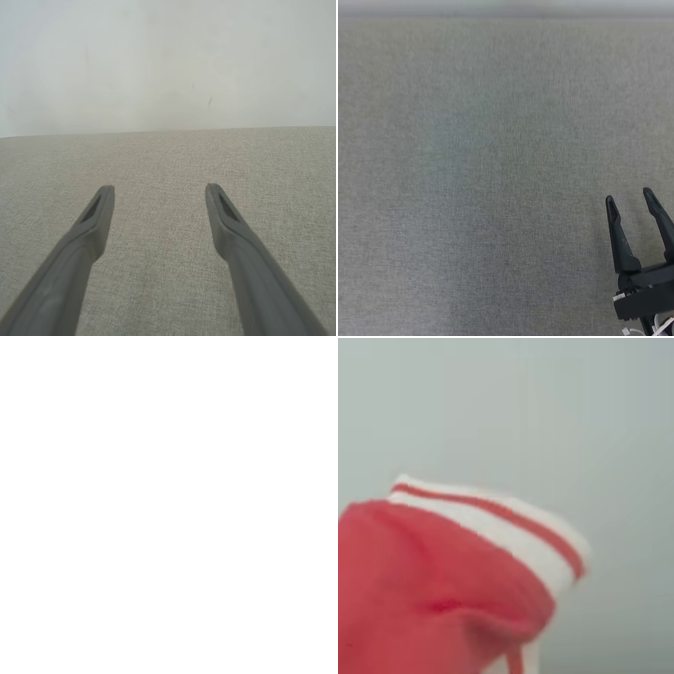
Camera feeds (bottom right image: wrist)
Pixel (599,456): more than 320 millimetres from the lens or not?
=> yes
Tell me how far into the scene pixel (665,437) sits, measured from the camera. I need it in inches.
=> around 17.8 inches
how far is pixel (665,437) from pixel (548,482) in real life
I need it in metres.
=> around 0.083 metres
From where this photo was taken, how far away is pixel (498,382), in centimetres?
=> around 43.2 centimetres
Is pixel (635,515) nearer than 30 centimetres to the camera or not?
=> no
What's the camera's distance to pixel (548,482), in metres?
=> around 0.462 metres
